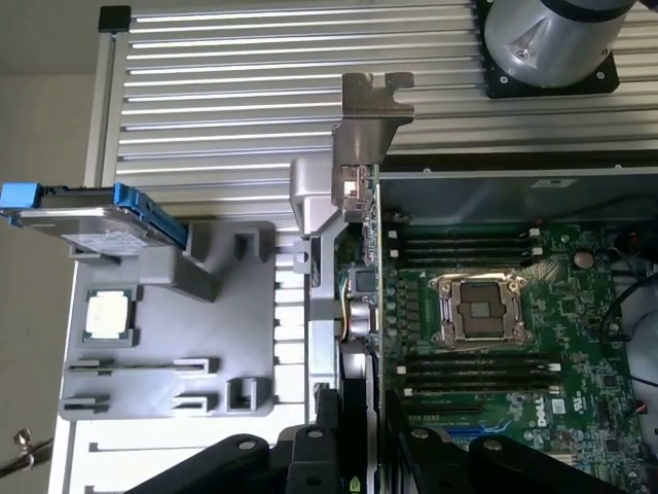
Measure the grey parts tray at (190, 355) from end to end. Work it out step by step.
True span ≈ 21.6 cm
Edge pixels: (71, 322), (273, 317)
Span in the image = sqrt((273 - 71)^2 + (322 - 317)^2) = 202 px
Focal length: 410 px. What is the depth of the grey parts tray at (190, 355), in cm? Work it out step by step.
Distance from the camera = focal length * true span / span in the image = 410 * 21.6 / 202 = 43.8 cm
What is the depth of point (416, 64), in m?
0.513
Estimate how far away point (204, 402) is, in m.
0.388
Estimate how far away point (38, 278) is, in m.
1.315
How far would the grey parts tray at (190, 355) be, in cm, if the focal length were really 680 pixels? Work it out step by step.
Distance from the camera = focal length * true span / span in the image = 680 * 21.6 / 202 = 72.7 cm
